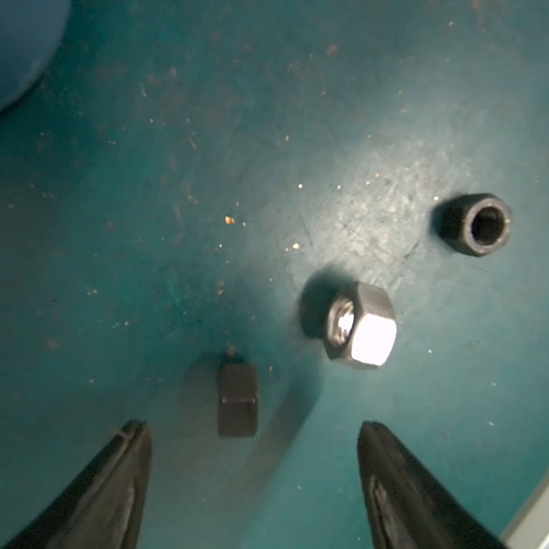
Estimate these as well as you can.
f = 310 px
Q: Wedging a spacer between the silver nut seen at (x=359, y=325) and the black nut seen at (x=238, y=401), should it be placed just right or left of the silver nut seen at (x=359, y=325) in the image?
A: left
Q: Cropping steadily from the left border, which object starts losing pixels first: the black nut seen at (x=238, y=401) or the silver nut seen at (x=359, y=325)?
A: the black nut
